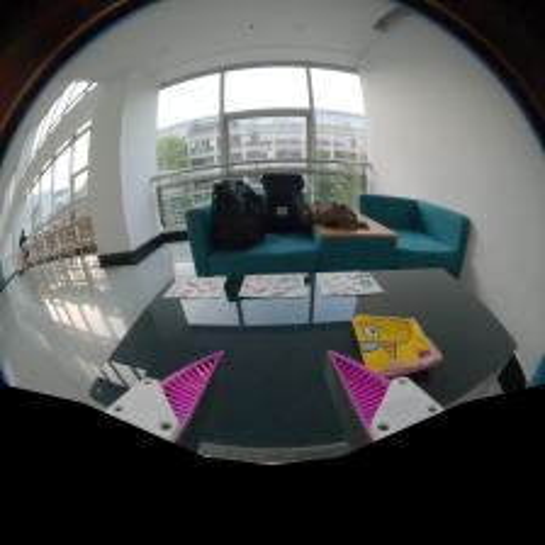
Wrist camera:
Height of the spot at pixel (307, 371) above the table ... 0 millimetres.
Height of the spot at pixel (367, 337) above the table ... 29 millimetres.
